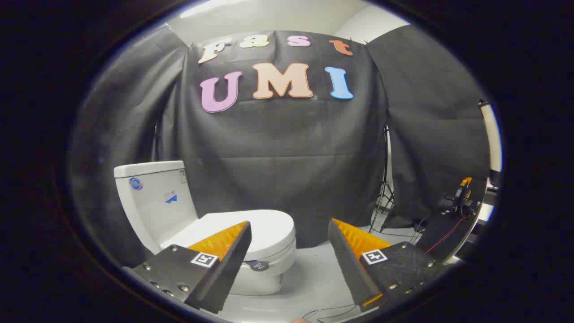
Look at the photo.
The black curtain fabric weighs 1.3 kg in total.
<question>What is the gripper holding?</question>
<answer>Nothing, it's open and empty</answer>
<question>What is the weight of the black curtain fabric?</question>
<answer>1.3 kg</answer>
<question>quick q: the black cloth wall at pixel <287, 170> under 2000 mm from the cam?</question>
<answer>Yep</answer>
<question>Is point <394, 184> nearer the camera than point <283, 65> is?</question>
<answer>Nope</answer>
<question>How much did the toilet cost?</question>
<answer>The photo can't show what the toilet cost.</answer>
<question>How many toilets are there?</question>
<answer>One</answer>
